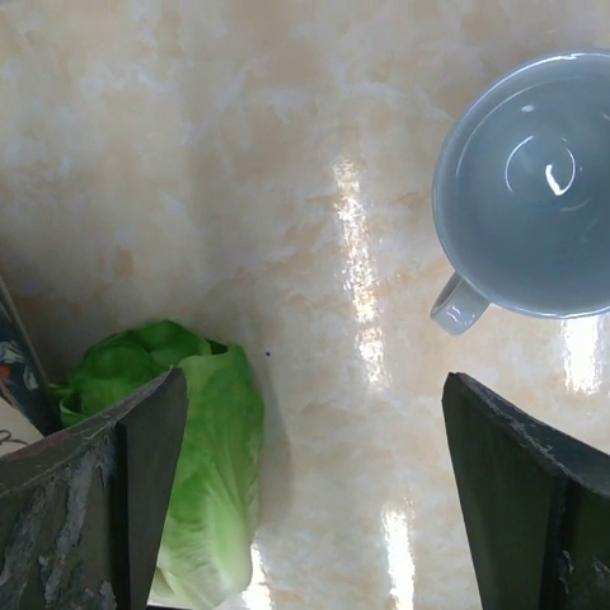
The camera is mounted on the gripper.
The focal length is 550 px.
Q1. Determine if the end effector, advanced 5 cm along its pointing direction, would still be short of the light blue mug.
A1. Yes.

Q2. How much left-right adjustment before the fingers are lined up with the light blue mug?
A2. From here, 11.3 cm to the right.

